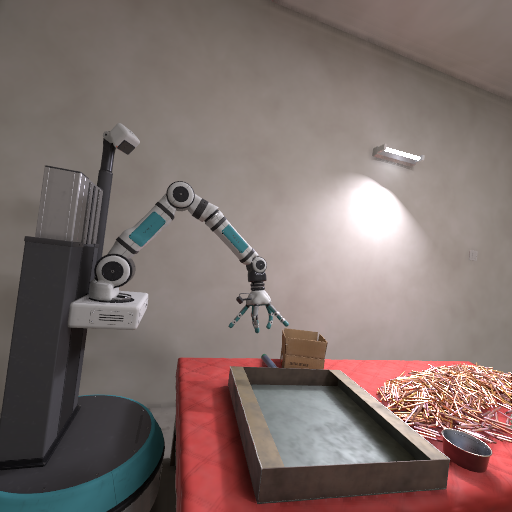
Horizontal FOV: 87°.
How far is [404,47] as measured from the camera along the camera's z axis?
1.970 meters

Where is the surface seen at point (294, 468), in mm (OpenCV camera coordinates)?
(79, 433, 552)

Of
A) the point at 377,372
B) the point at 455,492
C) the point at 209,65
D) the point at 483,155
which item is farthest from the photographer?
the point at 483,155

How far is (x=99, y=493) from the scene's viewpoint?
753 millimetres

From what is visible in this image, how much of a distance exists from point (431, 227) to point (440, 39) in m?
1.307

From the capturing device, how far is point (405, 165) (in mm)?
2072

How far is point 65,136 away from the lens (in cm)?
143.4

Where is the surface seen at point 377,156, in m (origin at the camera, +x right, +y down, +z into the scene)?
(0.887, -0.726, 1.974)

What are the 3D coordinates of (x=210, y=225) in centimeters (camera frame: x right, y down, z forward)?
(-17.7, -11.8, 105.0)

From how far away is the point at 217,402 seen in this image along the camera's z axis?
2.920 ft

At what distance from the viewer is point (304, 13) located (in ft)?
5.906

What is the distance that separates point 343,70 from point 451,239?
1.563 metres

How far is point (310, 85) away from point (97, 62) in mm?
1287

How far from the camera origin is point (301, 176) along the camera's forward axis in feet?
5.992

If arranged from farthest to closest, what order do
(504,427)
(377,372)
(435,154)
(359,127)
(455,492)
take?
(435,154) > (359,127) > (377,372) > (504,427) > (455,492)

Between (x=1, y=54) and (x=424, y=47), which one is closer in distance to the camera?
(x=1, y=54)

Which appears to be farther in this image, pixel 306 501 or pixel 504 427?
pixel 504 427

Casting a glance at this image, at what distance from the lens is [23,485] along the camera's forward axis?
2.362ft

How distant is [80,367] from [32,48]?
1.602m

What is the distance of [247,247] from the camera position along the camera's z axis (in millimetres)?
1090

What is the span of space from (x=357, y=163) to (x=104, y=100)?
64.60 inches

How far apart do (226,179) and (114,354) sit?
1208 millimetres
